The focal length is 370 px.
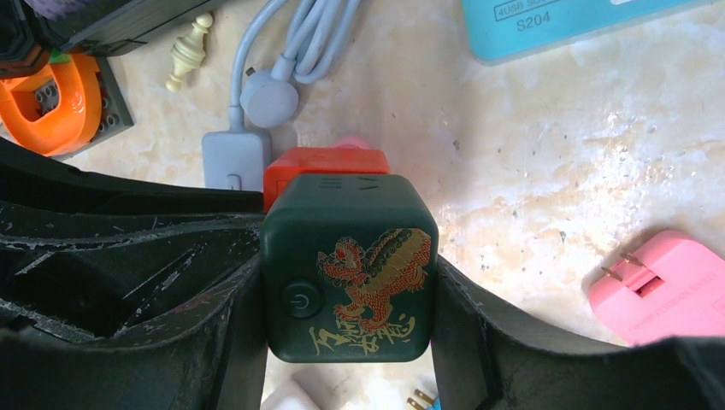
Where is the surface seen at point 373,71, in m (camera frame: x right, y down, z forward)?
(0.007, -0.088, 0.237)

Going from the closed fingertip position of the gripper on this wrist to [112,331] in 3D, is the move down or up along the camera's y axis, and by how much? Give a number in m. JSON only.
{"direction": "down", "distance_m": 0.026}

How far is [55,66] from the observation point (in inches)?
11.72

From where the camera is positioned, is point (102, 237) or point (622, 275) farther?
point (622, 275)

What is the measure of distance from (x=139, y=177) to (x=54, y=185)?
0.738ft

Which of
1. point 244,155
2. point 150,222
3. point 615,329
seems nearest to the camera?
point 150,222

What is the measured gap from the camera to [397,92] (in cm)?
23.6

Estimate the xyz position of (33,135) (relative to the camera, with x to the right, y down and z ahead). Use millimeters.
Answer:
(-306, -67, 340)

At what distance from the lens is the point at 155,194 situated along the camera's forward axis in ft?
0.52

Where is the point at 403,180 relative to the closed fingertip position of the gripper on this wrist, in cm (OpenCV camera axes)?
(2.1, -3.1, 0.1)

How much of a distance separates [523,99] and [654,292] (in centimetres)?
12.8

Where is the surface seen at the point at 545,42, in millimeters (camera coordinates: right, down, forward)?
(87, -79, 174)

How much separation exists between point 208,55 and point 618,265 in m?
0.31

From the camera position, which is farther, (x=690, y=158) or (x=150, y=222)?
(x=690, y=158)

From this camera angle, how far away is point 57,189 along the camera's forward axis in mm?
137

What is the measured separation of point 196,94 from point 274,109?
0.09 metres

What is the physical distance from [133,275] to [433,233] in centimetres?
11.0

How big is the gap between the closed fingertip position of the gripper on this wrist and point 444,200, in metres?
0.11

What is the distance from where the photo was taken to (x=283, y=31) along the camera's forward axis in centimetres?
25.1

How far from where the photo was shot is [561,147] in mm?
211

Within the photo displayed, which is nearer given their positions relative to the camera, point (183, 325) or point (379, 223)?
point (183, 325)

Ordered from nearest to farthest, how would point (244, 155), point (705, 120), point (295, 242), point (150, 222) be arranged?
point (295, 242), point (150, 222), point (705, 120), point (244, 155)

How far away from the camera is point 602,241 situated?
216 mm

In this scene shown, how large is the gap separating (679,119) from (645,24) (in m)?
0.05

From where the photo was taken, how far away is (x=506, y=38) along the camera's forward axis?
17.9 centimetres

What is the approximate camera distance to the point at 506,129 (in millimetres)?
218

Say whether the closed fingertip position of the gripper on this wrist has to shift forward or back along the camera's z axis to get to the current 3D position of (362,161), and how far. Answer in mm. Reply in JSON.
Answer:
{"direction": "forward", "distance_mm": 27}
